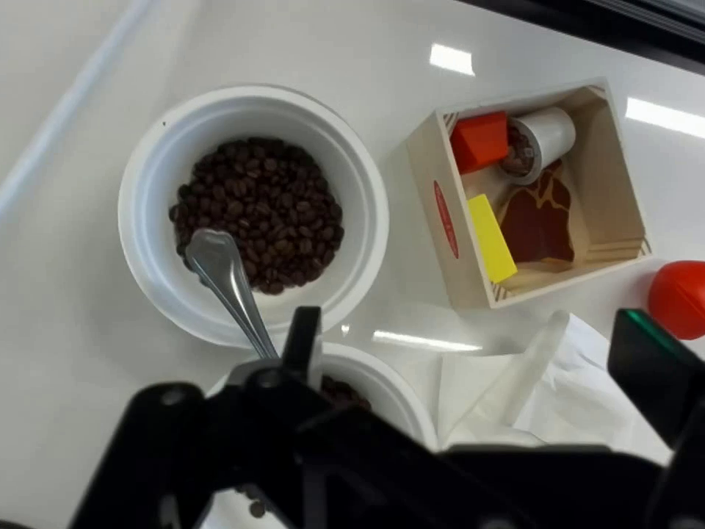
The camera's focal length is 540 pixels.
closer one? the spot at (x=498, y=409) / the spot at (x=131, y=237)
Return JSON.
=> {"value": "spot at (x=131, y=237)"}
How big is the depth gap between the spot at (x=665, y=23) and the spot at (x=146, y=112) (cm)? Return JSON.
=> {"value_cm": 12}
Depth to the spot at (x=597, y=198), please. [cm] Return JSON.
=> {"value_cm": 40}
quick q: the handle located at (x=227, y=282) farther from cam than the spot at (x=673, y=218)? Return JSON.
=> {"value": false}
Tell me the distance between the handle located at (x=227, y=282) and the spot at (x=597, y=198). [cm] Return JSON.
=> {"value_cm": 28}
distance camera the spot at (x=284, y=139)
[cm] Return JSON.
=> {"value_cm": 35}
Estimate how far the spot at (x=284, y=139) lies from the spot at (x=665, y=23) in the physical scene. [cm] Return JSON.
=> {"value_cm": 38}
